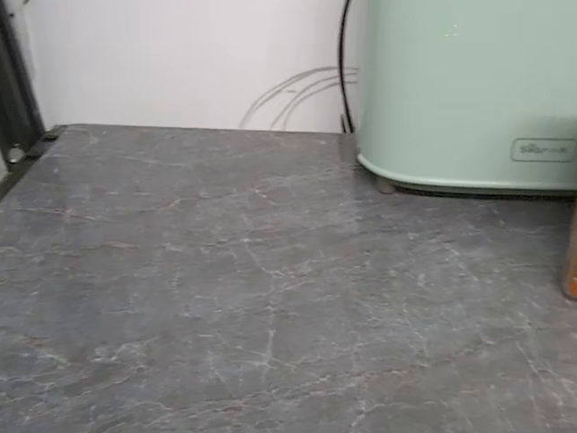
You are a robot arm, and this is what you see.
<question>How much distance separates the camera from the surface at (402, 94)? Reply in plain English.</question>
<answer>That's 350 mm.</answer>
<question>How much distance separates the camera from the surface at (496, 63)? Reply in plain English.</question>
<answer>That's 326 mm.</answer>
<question>How much distance separates the camera from the surface at (77, 323)? Reply in plain English.</question>
<answer>That's 320 mm.</answer>
